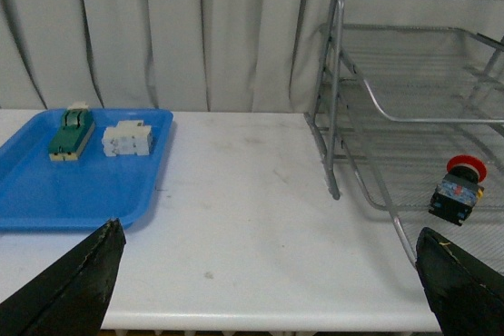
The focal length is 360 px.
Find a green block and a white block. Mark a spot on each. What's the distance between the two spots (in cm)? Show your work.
Green block: at (70, 132), depth ≈ 63.0 cm
White block: at (128, 139), depth ≈ 60.7 cm
Difference across the image ≈ 11.0 cm
Depth difference = 63.0 - 60.7 = 2.3 cm
Total distance = √(difference across the image² + depth difference²) = √(11.0² + 2.3²) = 11.2 cm
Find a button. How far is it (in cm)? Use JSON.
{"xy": [458, 192], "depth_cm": 35.5}
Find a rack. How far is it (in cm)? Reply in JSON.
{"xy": [332, 115], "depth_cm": 55.7}
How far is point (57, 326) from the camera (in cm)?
7.0
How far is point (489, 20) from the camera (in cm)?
64.0
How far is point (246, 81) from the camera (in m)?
0.725
